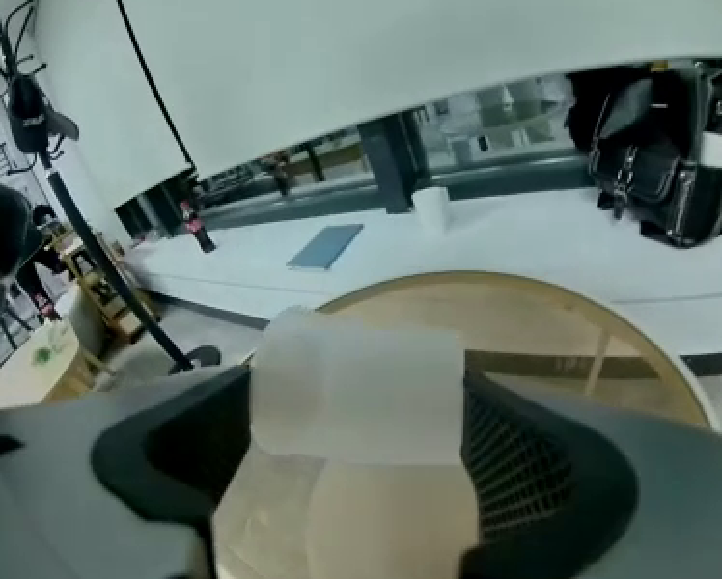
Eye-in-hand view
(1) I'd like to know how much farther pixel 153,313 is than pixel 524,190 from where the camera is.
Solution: 42.6 inches
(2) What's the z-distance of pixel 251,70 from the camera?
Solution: 24.9 inches
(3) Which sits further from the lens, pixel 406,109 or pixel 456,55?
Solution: pixel 406,109
